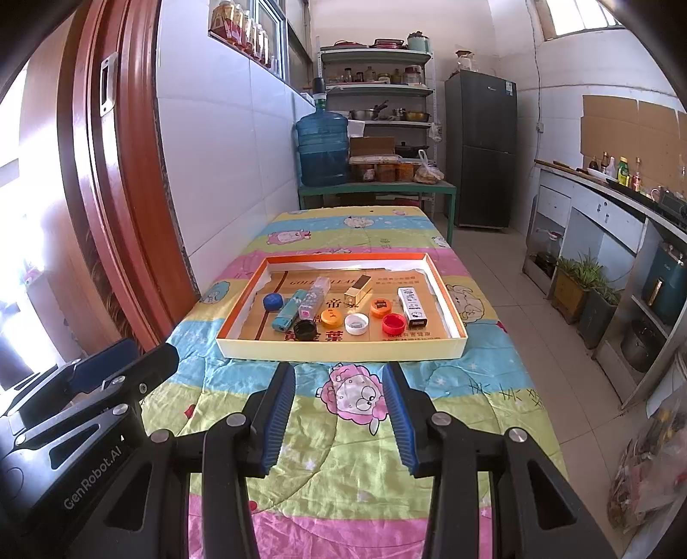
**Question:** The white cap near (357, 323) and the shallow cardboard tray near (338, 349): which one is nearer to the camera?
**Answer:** the shallow cardboard tray

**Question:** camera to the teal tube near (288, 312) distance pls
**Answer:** approx. 35.9 cm

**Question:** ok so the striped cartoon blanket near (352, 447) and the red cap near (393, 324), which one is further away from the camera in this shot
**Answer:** the red cap

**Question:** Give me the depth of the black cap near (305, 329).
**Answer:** approx. 34.3 cm

